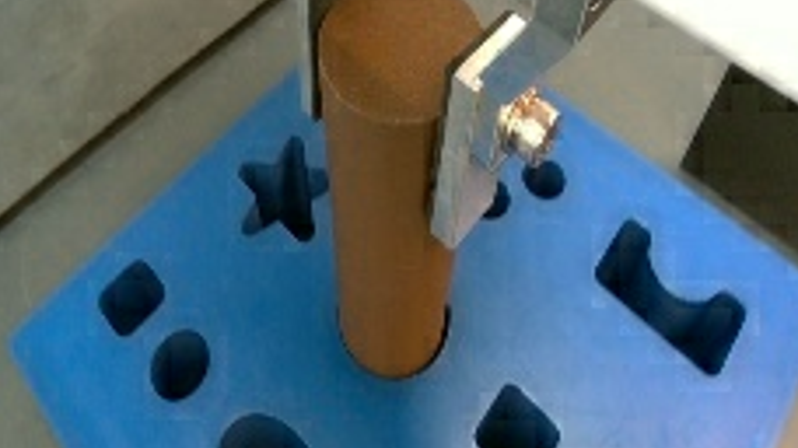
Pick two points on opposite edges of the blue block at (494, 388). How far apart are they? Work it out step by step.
True size ≈ 27.8 cm
Endpoints: (33, 388), (796, 388)
Apparent size = 796 - 33 = 763 px
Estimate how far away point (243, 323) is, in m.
0.213
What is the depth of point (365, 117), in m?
0.125
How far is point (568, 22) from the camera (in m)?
0.099
